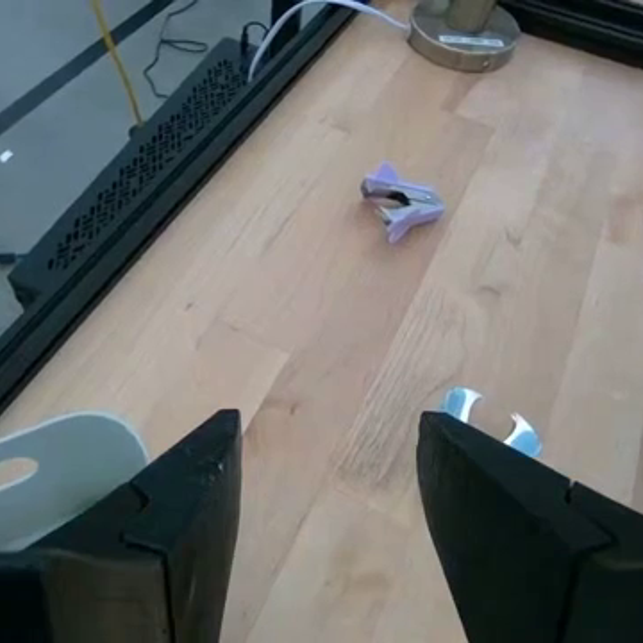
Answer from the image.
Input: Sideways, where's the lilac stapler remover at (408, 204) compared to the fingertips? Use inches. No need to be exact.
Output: Right: 3 in.
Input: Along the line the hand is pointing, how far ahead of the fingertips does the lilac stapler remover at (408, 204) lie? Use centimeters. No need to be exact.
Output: 28 cm.
